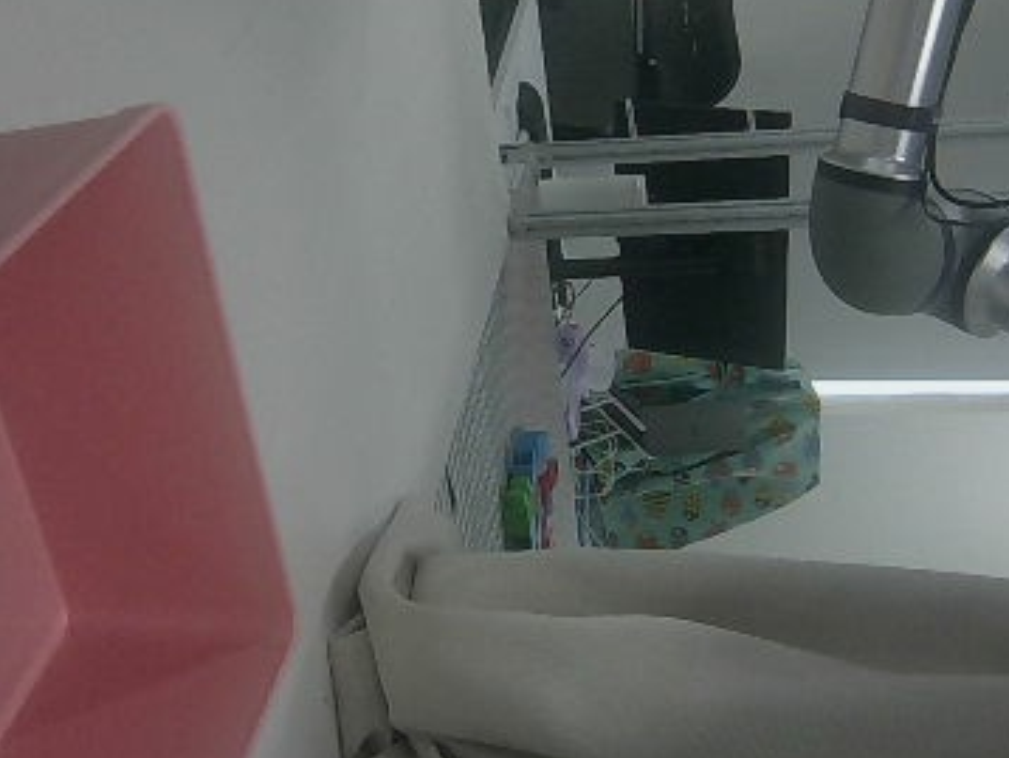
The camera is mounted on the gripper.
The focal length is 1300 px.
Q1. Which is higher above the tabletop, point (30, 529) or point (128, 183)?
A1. point (128, 183)

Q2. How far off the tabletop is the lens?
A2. 28.6 cm

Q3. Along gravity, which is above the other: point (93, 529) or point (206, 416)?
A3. point (206, 416)

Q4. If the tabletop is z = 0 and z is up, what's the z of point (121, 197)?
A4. 7.7 cm

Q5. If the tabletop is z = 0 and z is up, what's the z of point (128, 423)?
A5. 5.5 cm

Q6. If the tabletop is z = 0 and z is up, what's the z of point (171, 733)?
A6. 6.8 cm

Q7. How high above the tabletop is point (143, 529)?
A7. 4.7 cm

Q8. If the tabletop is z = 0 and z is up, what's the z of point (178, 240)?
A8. 9.4 cm

